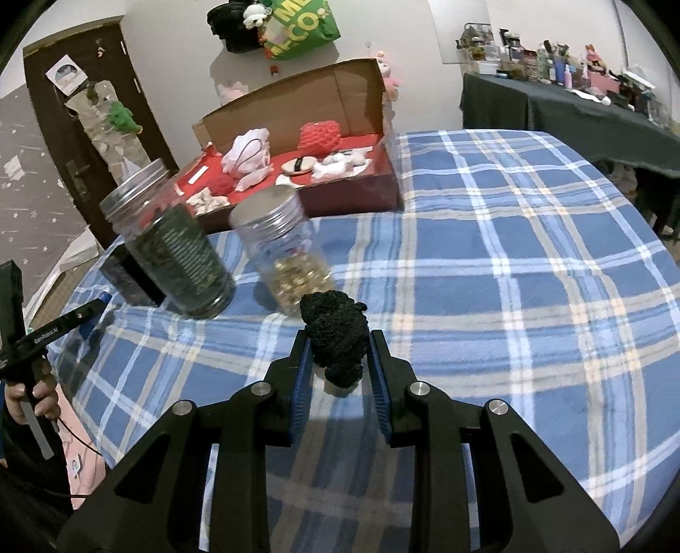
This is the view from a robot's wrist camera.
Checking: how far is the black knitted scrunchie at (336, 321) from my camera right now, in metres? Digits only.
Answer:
0.107
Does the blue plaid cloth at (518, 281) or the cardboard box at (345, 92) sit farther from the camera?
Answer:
cardboard box
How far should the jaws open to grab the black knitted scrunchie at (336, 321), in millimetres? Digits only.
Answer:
24
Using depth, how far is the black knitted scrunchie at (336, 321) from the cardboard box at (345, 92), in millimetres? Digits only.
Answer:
406
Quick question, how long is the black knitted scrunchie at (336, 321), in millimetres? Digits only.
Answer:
45
